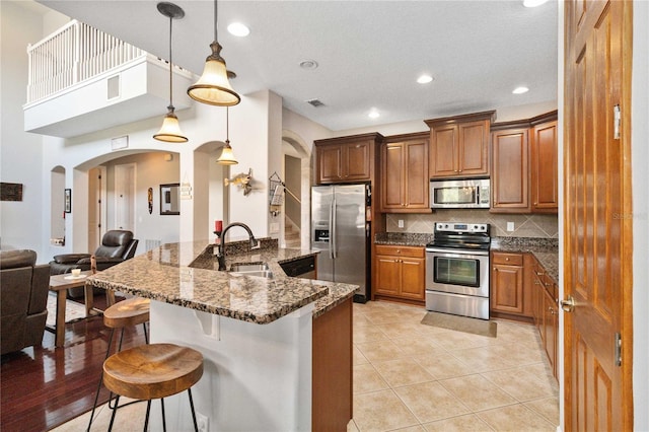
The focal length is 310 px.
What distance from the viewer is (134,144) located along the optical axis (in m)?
5.18

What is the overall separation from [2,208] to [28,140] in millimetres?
1547

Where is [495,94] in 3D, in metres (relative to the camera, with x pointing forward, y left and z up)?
(3.90, -2.14, 1.52)

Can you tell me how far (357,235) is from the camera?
4.53 m

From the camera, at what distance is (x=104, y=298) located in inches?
186

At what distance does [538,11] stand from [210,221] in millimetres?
5960

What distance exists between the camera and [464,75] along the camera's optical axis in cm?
336

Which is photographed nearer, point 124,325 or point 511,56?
point 124,325

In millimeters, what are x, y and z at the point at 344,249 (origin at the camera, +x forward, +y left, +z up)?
(4605, -293, -503)

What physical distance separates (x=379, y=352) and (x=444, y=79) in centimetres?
297

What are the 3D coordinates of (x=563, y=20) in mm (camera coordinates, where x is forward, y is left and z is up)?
(1543, -1184, 968)

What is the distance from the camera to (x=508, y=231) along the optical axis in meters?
4.29

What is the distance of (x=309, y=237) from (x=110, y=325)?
321 cm

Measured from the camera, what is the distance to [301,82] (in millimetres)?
3566

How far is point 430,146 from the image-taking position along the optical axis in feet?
14.4

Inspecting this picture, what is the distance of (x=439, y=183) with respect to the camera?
172 inches

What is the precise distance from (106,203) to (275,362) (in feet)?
28.3

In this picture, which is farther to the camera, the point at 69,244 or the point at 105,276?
the point at 69,244

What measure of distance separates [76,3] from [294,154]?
13.6 ft

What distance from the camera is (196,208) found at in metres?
4.54

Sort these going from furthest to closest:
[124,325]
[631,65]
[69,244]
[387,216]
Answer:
[69,244] → [387,216] → [124,325] → [631,65]

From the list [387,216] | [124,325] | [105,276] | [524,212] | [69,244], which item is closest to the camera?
[105,276]

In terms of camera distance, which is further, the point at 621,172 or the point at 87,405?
the point at 87,405
